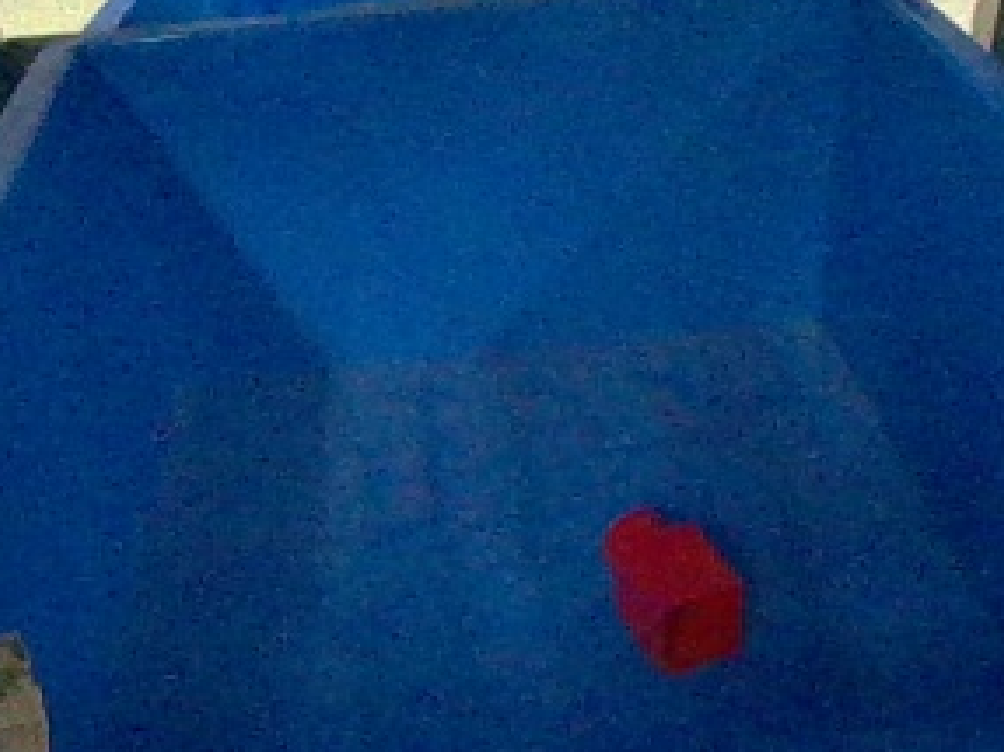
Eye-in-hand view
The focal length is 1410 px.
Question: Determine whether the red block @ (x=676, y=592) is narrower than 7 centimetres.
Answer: yes

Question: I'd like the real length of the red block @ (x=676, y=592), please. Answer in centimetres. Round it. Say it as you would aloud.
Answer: six centimetres

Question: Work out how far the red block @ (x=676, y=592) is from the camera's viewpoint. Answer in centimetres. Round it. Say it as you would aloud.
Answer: forty-eight centimetres

